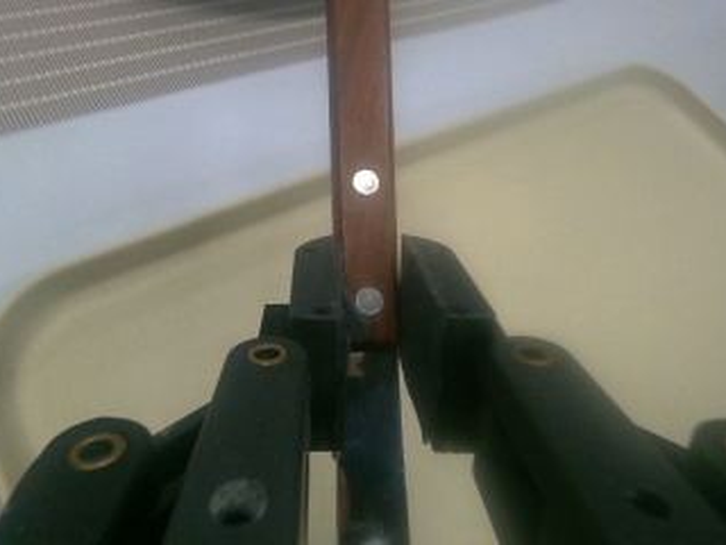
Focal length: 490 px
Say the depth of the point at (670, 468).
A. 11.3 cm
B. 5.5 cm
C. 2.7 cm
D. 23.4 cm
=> B
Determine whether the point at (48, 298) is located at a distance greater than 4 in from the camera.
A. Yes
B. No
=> A
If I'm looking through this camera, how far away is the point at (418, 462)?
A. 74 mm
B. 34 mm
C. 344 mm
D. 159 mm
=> D
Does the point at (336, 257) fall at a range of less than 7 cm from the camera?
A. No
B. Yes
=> A
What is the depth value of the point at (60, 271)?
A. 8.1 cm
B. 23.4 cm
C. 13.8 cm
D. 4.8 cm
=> C
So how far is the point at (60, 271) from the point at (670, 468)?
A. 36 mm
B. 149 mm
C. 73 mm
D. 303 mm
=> B
